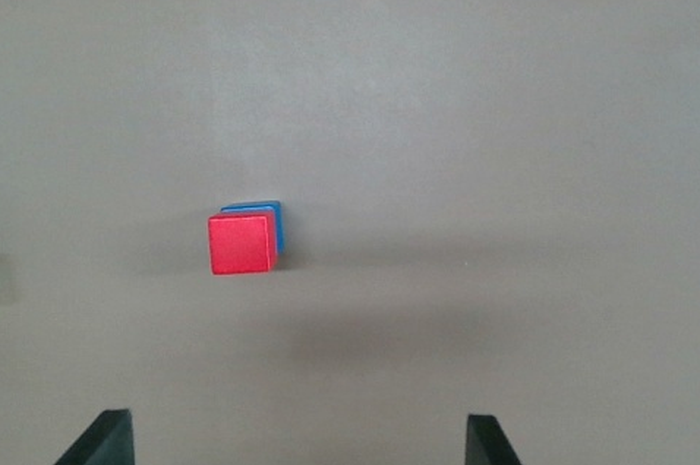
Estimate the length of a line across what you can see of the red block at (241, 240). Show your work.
Actual size ≈ 5.0 cm
Opposite edges: (241, 213), (243, 273)
Apparent size = √((243 - 241)² + (273 - 213)²) = 60 px
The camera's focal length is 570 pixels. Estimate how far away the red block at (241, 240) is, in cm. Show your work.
Distance from the camera = focal length × actual size / apparent size = 570 × 5.0 / 60 = 47.5 cm
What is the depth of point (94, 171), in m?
0.56
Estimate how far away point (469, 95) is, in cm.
54.8
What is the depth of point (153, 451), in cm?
59.7
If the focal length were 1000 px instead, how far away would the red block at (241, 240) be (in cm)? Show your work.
Distance from the camera = focal length × actual size / apparent size = 1000 × 5.0 / 60 = 83.3 cm
